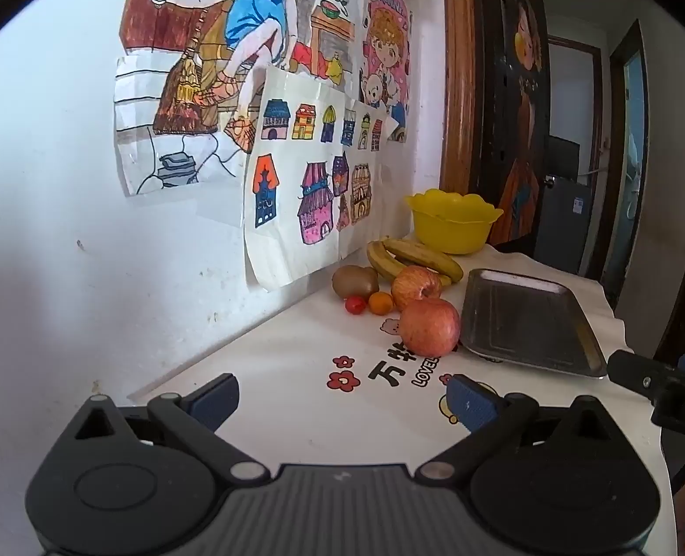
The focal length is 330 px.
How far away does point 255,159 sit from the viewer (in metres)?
0.320

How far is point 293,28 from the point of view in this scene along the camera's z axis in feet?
0.996

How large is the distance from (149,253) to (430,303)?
0.279 metres

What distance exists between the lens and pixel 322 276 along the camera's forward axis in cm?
49.3

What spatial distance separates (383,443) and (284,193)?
293 millimetres

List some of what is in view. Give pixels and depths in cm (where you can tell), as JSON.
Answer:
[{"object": "white wall", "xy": [56, 170]}, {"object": "yellow bowl", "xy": [452, 222], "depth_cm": 60.7}, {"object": "empty metal tray", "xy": [524, 323], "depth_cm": 41.3}, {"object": "white worktop", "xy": [296, 415], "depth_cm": 25.4}, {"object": "cherry tomato", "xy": [355, 304], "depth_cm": 42.1}, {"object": "kiwi", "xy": [354, 281], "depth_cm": 43.7}]

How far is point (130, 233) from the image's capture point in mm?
217

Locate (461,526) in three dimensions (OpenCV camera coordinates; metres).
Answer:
(0.020, 0.041, 0.039)

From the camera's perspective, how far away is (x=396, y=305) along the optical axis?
427 mm

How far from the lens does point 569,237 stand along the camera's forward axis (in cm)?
169.9

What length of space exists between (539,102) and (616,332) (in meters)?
1.246

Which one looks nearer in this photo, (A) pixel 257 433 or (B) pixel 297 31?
(A) pixel 257 433

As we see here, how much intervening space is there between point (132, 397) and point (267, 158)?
28.3cm

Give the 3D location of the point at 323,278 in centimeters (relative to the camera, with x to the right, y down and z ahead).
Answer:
(-2.9, 0.0, 49.7)

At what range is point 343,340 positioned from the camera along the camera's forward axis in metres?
0.365

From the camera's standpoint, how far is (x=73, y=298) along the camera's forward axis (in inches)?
7.03

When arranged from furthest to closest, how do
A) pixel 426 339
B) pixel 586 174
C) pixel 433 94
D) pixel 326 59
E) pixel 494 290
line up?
pixel 586 174 > pixel 433 94 > pixel 494 290 > pixel 326 59 > pixel 426 339

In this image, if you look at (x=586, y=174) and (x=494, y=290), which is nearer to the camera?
(x=494, y=290)
